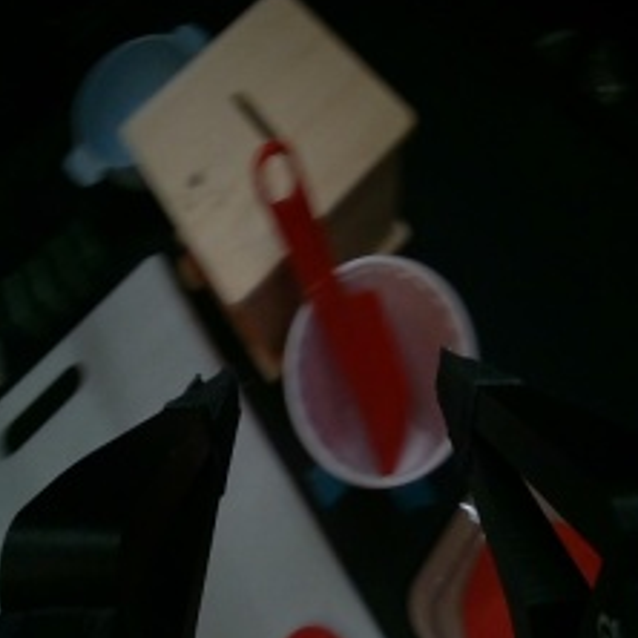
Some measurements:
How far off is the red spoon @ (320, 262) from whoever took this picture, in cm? approximately 27.2 cm
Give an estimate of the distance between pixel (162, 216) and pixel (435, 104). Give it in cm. approximately 27.7 cm
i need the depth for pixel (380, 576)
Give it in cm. approximately 31.1 cm
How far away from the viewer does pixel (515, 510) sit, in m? approximately 0.113 m
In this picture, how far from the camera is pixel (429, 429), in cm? approximately 32.1 cm
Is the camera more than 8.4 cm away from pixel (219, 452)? yes
